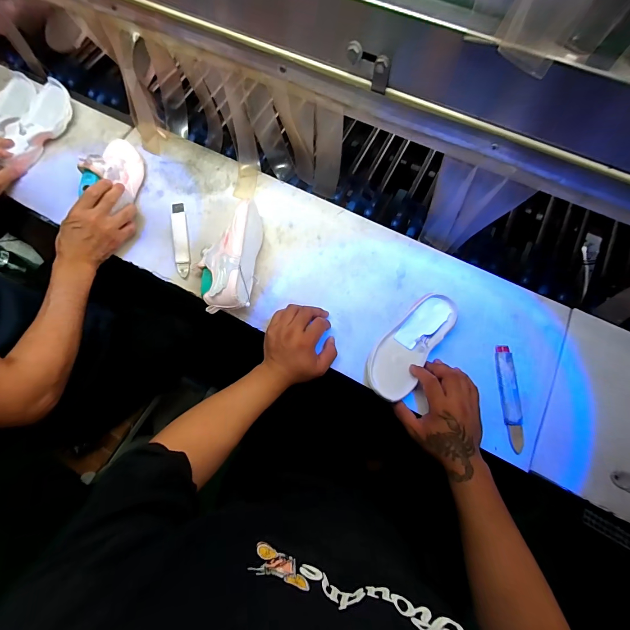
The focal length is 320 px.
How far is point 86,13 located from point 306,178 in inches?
17.90

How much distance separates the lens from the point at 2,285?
1.645 ft

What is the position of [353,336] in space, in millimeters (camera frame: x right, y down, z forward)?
(66, 37, 552)

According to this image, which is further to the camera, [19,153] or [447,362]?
[19,153]

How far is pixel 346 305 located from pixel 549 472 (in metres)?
0.40

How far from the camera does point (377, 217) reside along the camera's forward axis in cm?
102.6

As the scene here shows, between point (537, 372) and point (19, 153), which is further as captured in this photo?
point (19, 153)

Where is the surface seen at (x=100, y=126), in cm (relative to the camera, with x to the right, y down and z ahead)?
(-48.5, -42.6, 72.0)

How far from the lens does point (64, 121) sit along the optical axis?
0.68 metres

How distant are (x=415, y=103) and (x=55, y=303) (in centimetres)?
59.4

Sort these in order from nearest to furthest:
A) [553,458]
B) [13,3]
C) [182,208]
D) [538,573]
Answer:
[538,573] < [553,458] < [182,208] < [13,3]

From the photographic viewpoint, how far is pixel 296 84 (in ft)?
1.52

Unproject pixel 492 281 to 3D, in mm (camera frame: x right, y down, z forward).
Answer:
(322, -60, 577)

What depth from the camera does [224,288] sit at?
1.698ft

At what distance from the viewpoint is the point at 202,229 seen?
2.058ft

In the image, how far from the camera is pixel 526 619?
1.168 feet

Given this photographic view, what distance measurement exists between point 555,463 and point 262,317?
515 mm

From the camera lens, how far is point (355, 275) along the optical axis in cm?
58.7

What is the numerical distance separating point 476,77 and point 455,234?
402 millimetres

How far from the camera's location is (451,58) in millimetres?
703

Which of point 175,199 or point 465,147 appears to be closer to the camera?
point 465,147

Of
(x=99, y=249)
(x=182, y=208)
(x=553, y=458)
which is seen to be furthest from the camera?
(x=182, y=208)

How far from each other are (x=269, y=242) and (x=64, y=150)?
51.6 cm
